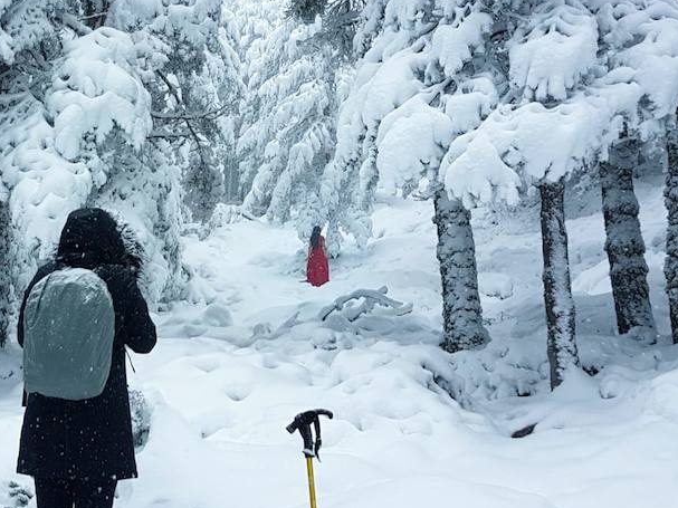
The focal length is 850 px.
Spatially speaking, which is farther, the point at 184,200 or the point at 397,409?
the point at 184,200

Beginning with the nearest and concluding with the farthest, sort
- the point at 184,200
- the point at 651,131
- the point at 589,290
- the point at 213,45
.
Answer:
the point at 651,131
the point at 213,45
the point at 184,200
the point at 589,290

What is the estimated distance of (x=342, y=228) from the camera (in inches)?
850

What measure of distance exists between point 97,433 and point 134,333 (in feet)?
1.76

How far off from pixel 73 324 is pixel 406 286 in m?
17.8

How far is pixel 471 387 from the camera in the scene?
9.57 meters

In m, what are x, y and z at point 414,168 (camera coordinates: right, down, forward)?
(0.62, -0.74, 7.38)

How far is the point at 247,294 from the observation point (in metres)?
21.9

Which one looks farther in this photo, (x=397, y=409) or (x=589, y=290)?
(x=589, y=290)

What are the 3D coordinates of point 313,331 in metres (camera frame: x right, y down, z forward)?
(-0.41, 1.06, 12.24)

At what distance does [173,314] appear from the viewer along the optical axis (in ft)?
47.1

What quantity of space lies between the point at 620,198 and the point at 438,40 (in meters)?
3.51

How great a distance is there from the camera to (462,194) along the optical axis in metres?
7.11

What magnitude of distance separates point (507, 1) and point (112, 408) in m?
5.23

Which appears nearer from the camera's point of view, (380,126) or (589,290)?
(380,126)

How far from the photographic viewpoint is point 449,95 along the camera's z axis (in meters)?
7.58

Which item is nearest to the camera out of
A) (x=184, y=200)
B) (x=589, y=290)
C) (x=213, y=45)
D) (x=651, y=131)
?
(x=651, y=131)

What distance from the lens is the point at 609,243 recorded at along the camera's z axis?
10305 millimetres

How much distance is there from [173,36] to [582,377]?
627cm

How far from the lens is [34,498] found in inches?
223

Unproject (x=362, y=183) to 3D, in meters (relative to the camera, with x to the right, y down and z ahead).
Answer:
(0.24, -0.81, 9.73)

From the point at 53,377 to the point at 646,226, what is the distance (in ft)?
76.6

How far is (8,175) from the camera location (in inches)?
338
